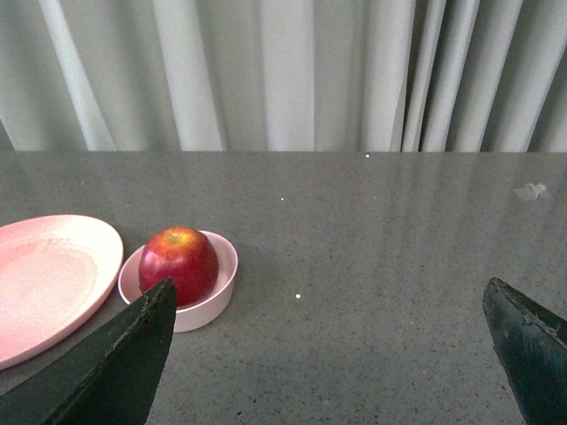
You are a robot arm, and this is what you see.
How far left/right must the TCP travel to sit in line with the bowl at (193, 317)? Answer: left 11.1 cm
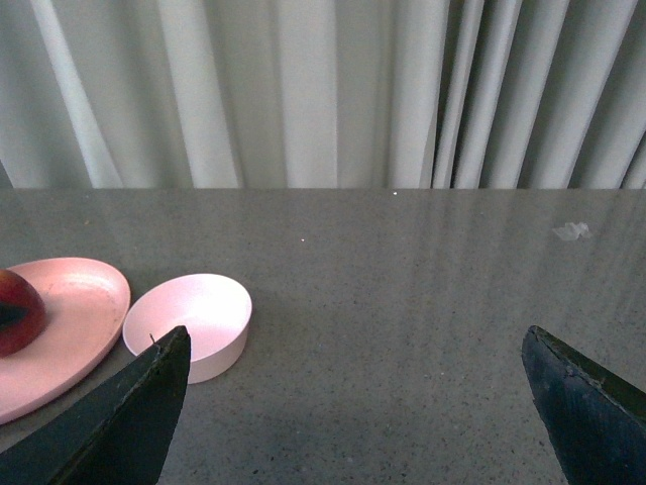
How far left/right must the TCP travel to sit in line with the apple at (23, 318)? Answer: left 30.6 cm
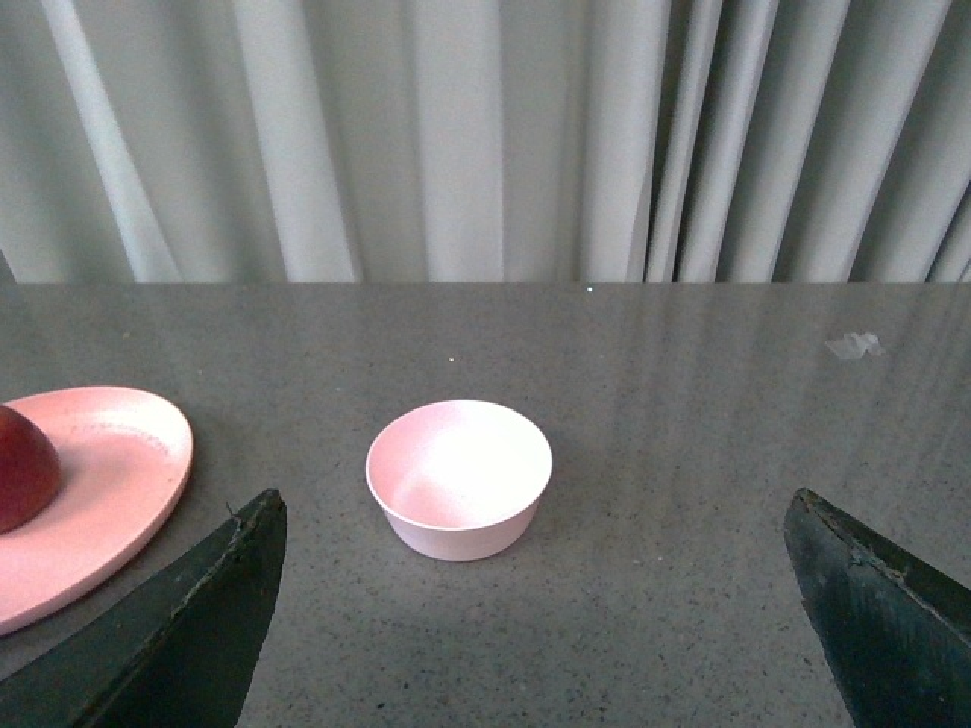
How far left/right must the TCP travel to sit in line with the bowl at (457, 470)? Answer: left 3.0 cm
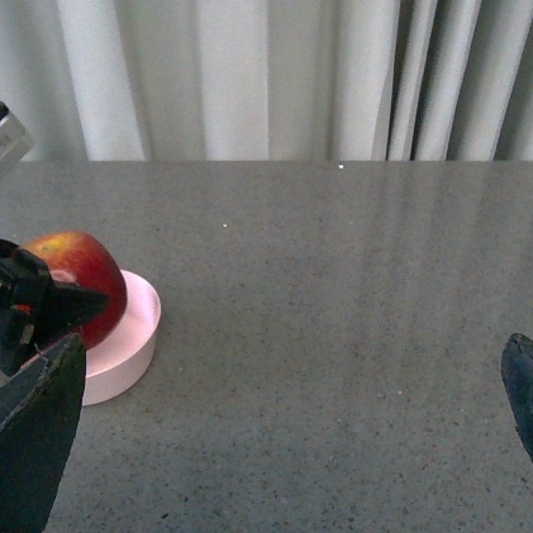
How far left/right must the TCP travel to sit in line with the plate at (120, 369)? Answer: left 10.2 cm
